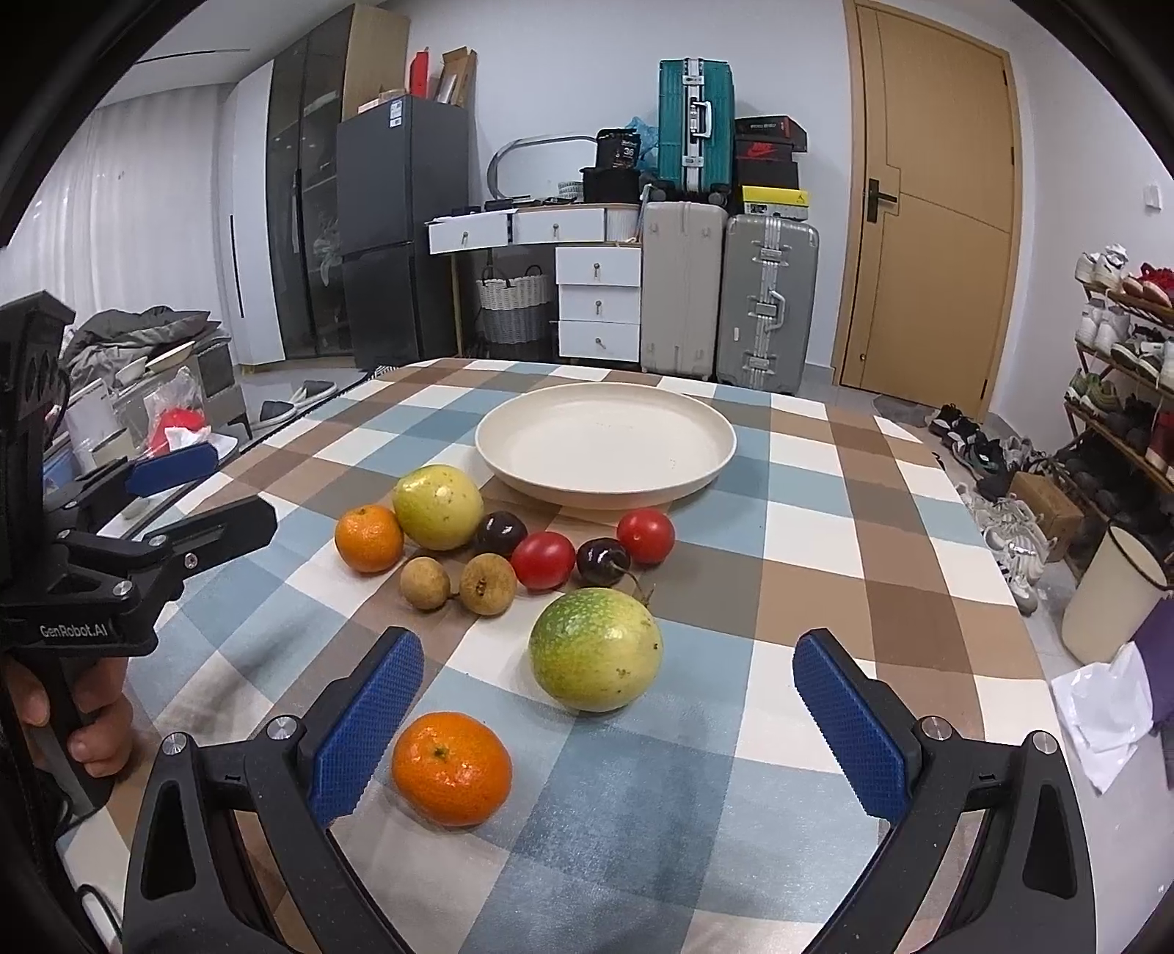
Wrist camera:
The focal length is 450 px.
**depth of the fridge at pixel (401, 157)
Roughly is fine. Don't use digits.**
One thousand six hundred forty-four millimetres

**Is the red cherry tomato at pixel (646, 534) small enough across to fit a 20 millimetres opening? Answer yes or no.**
No

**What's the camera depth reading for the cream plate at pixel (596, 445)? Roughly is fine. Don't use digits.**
Four hundred twenty-four millimetres

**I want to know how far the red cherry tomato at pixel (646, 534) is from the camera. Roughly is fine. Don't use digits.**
Two hundred seventy-six millimetres

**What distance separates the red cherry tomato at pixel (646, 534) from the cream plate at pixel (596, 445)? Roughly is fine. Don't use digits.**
One hundred seventy millimetres

